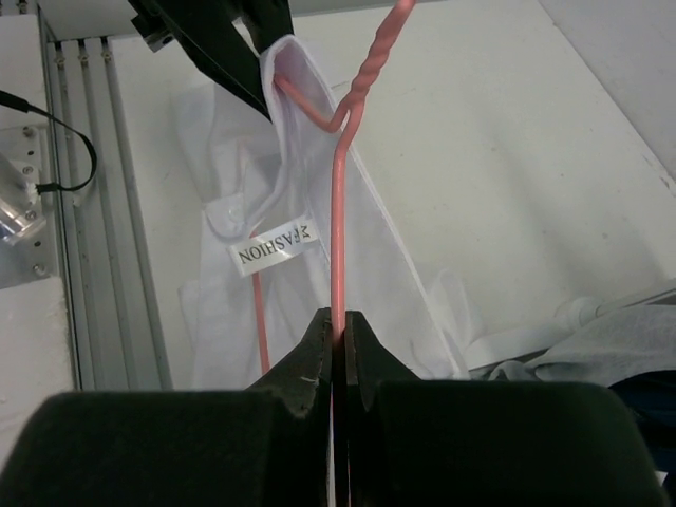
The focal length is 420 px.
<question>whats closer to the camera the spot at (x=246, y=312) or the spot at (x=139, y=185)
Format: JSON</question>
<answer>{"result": "spot at (x=246, y=312)"}</answer>
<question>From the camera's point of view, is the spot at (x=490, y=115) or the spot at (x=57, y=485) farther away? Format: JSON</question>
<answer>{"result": "spot at (x=490, y=115)"}</answer>
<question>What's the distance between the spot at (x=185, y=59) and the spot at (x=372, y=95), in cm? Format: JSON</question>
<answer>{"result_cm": 26.1}</answer>
